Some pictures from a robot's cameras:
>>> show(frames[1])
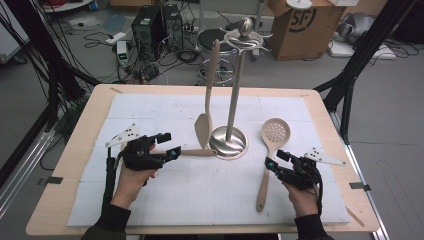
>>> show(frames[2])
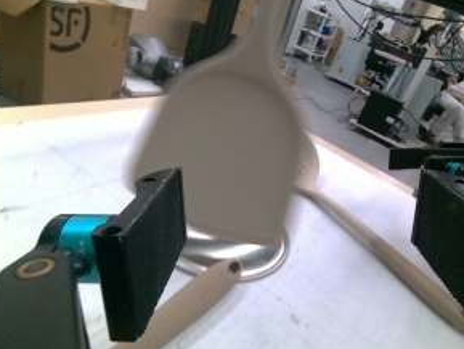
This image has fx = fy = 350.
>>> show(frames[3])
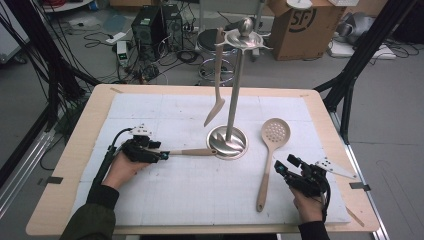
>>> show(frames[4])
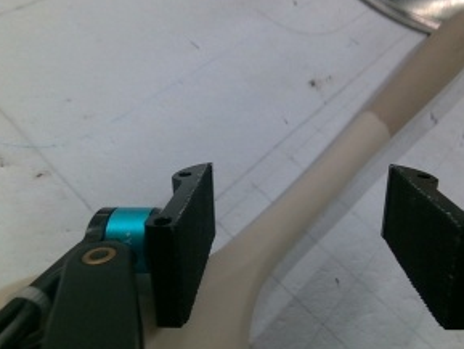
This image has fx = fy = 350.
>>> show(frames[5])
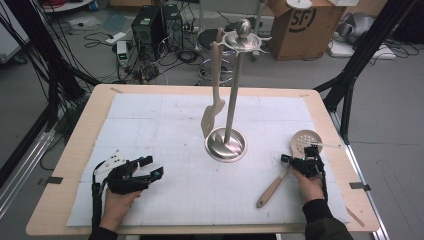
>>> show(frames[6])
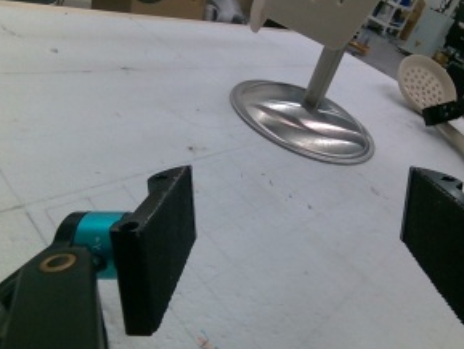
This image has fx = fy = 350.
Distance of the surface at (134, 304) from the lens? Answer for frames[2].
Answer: About 0.07 metres.
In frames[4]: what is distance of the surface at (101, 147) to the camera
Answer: About 0.13 metres.
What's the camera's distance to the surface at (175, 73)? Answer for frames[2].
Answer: Roughly 2.29 metres from the viewpoint.
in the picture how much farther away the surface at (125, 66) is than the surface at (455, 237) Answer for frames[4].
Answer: The surface at (125, 66) sits 0.09 metres further back.
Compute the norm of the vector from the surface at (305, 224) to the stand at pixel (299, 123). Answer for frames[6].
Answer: It comes to 0.13 metres.
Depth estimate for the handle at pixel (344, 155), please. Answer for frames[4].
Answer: Around 0.14 metres.
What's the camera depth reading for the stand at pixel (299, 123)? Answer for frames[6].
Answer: Close to 0.31 metres.
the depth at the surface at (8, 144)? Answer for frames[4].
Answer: 0.13 metres or so.
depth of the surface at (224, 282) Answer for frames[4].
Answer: Around 0.11 metres.
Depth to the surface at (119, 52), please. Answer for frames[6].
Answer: It's 0.34 metres away.
